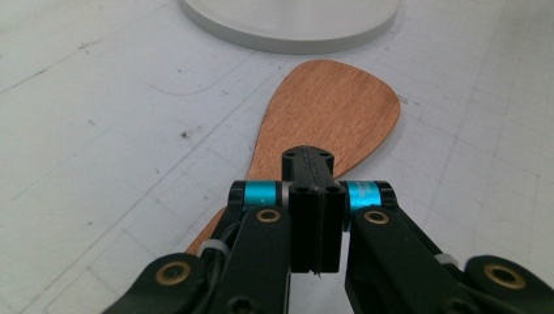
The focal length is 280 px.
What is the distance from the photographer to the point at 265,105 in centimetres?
18.4

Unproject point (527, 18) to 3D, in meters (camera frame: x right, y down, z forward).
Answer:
(0.241, -0.133, 0.272)

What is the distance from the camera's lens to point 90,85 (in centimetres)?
18.5

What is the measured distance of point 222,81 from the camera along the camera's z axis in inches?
7.66

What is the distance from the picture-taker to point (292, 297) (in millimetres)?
121

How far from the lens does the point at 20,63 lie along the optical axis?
19.3cm

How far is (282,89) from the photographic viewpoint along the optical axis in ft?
0.618

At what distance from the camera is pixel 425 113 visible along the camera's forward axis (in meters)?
0.190

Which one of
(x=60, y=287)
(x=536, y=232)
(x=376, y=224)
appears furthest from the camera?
(x=536, y=232)

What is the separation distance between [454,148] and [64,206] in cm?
21.9

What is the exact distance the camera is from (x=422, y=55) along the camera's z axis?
22.6 centimetres

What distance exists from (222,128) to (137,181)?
0.181 feet

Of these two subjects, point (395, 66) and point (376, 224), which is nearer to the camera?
point (376, 224)

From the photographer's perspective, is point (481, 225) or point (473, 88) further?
point (473, 88)

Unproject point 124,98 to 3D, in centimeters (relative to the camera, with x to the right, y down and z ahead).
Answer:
(-9.7, -3.7, 18.0)

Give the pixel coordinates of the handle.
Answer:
(207, 230)

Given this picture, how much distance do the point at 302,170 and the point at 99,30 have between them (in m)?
0.225

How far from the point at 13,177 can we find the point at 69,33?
128mm
